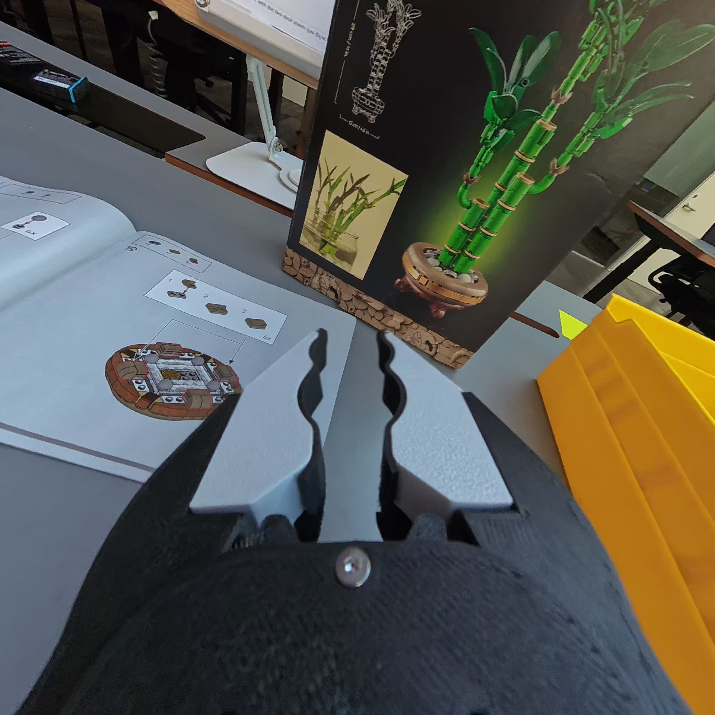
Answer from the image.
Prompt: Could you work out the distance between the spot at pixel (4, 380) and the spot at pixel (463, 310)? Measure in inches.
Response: 11.0 inches.

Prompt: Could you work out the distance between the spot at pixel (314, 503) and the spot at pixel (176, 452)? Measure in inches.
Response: 1.5 inches.

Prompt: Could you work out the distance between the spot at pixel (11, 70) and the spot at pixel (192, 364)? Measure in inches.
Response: 17.6 inches.

